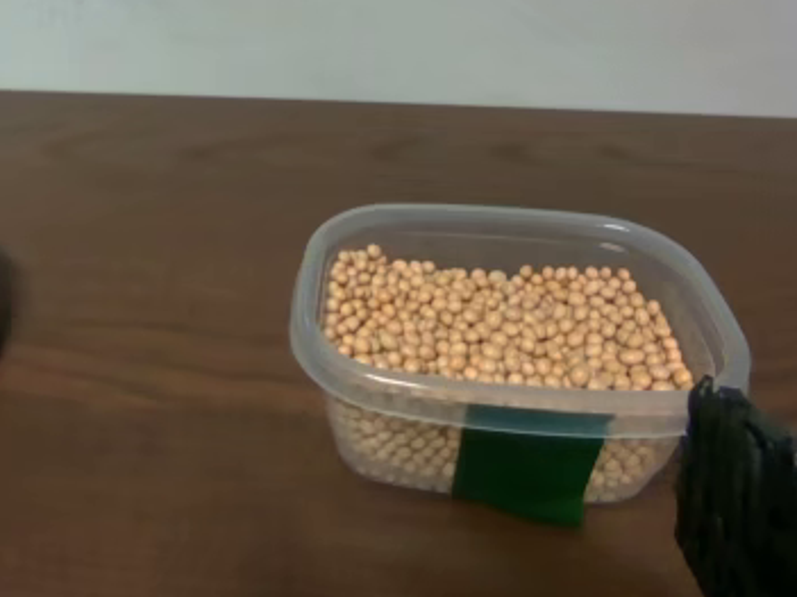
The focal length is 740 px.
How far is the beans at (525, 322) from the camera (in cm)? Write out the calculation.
Physical size ≈ 13.8 cm
Edges: (326, 303), (676, 337)
Apparent size = √((676 − 326)² + (337 − 303)²) = 352 px
Distance = focal length × physical size ÷ apparent size = 740 × 13.8 ÷ 352 = 29.0 cm
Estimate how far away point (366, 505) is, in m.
0.28
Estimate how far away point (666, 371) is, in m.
0.27
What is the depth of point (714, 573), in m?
0.08
